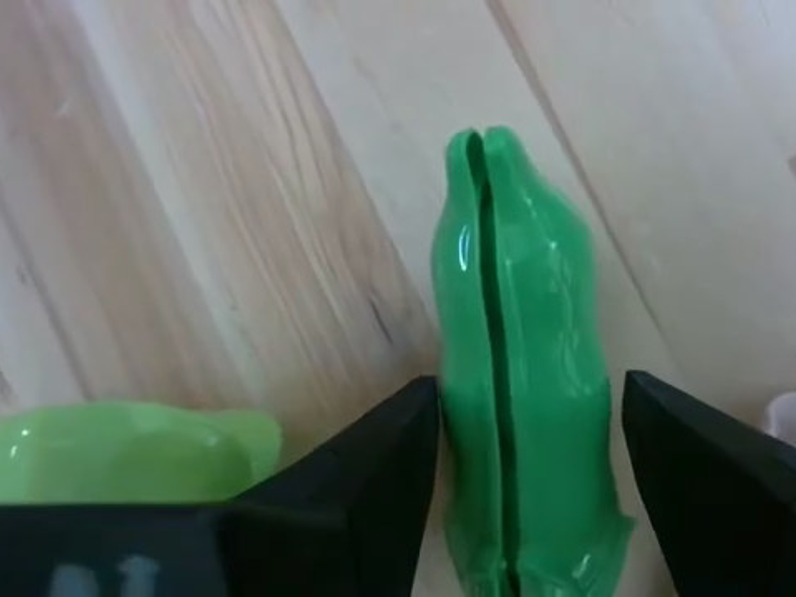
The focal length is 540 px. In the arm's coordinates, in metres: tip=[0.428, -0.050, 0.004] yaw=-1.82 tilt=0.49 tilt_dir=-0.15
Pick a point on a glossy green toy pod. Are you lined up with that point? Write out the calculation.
Glossy green toy pod: pixel (513, 359)
Going straight down, the gripper lands at: (527, 397)
Gap right in the picture ~ -0.003 m
Gap up in the picture ~ 0.008 m
Picture right, in the arm's axes = (cos(yaw), sin(yaw)) = (cos(-1.82), sin(-1.82)) = (-0.247, -0.969)
Picture up, in the arm's axes = (-sin(yaw), cos(yaw)) = (0.969, -0.247)
Move = gap right * picture right + gap up * picture up = -0.003 * (-0.247, -0.969) + 0.008 * (0.969, -0.247) = (0.008, 0.001) m
Target = tip + move = (0.428, -0.050) + (0.008, 0.001) = (0.436, -0.049) m
Length of the move = sqrt(0.008**2 + 0.001**2) = 0.008 m
Lined up (within 0.02 m)? 0.008 < 0.02, so yes
